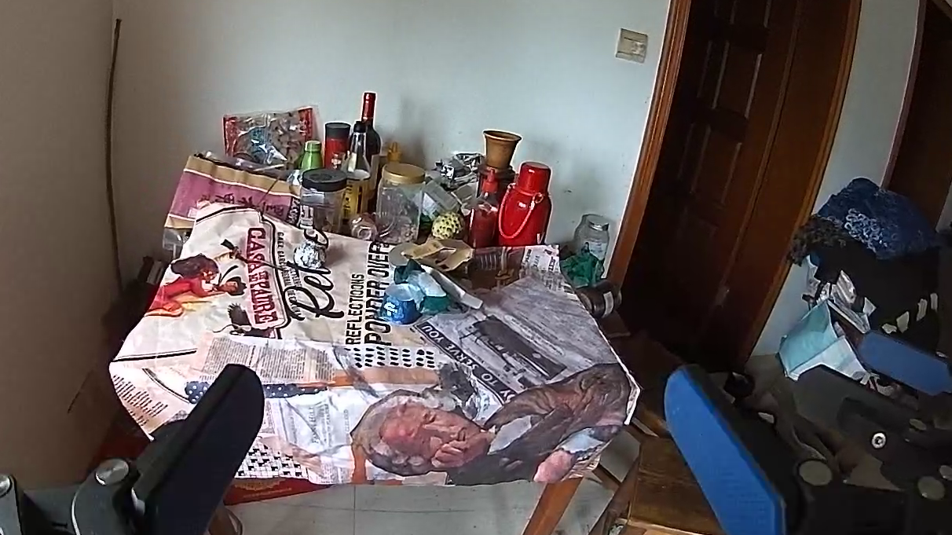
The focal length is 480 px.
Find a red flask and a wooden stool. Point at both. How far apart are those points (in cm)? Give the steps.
Red flask: pixel (526, 203), depth ~ 96.8 cm
Wooden stool: pixel (657, 501), depth ~ 77.5 cm
Gap across the image ~ 62.8 cm
Depth gap = 96.8 - 77.5 = 19.3 cm
Straight-line distance = sqrt(gap across the image**2 + depth gap**2) = sqrt(62.8**2 + 19.3**2) = 65.7 cm
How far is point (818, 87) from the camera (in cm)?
140.4
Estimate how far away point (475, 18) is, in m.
1.124
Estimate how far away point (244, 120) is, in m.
1.129
